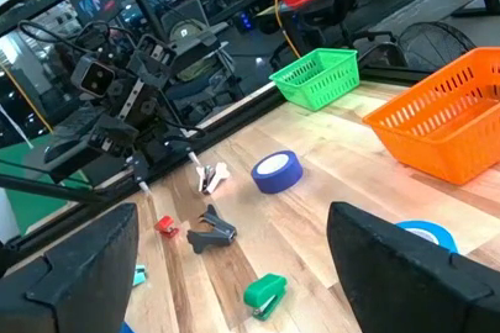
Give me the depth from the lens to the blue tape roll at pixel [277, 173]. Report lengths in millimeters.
The distance from the camera to the blue tape roll at pixel [277, 173] is 490 mm.
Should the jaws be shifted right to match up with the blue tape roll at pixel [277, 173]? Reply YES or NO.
YES
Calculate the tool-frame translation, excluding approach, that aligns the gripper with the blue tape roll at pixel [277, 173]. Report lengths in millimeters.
The sideways and vertical offset from the gripper's axis to the blue tape roll at pixel [277, 173] is 81 mm to the right and 143 mm down.
